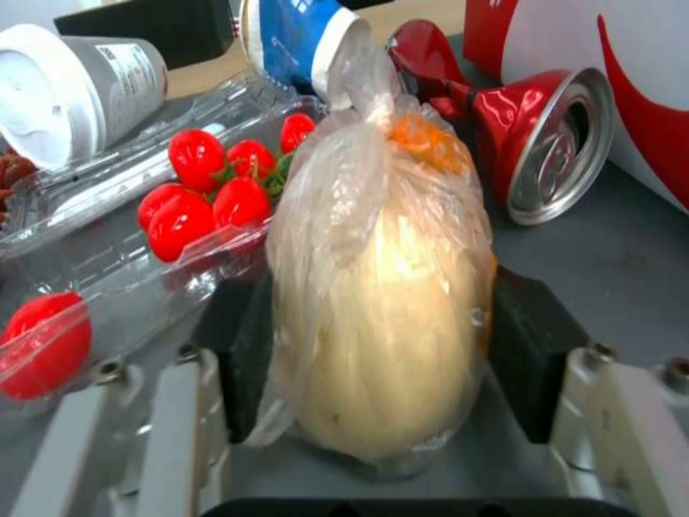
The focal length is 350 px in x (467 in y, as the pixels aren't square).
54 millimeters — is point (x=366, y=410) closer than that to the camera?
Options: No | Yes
No
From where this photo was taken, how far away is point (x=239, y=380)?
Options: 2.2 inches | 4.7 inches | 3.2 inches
3.2 inches
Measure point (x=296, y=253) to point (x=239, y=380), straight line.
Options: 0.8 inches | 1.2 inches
1.2 inches
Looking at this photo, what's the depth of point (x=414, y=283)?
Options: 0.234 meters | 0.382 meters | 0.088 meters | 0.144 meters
0.088 meters
